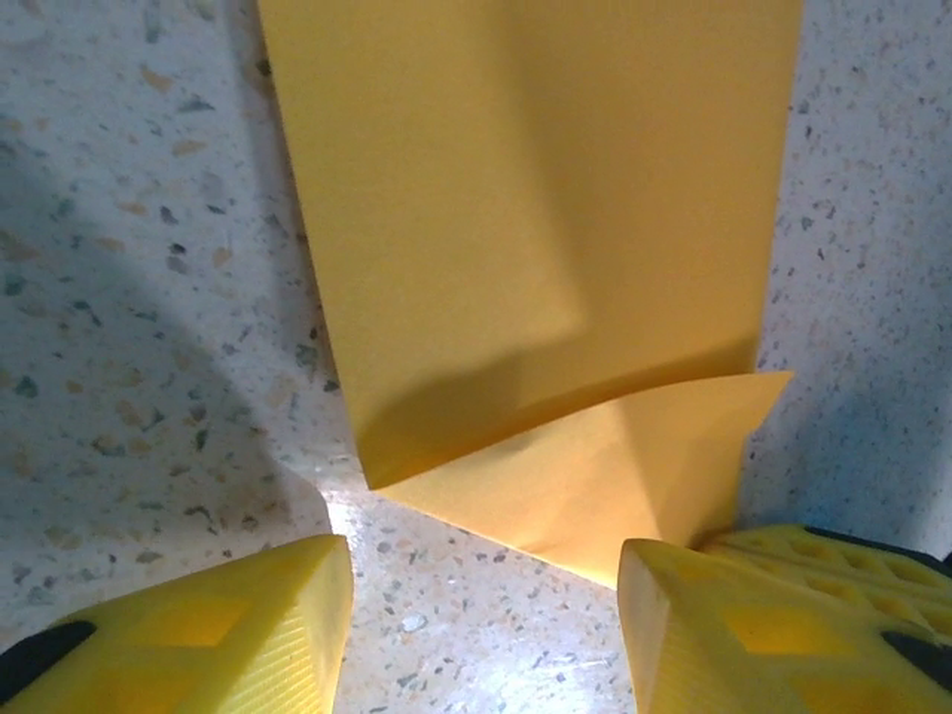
Distance between end-effector fingertips and the paper near (537,182)? In cm, please. -> Approx. 6.3 cm.
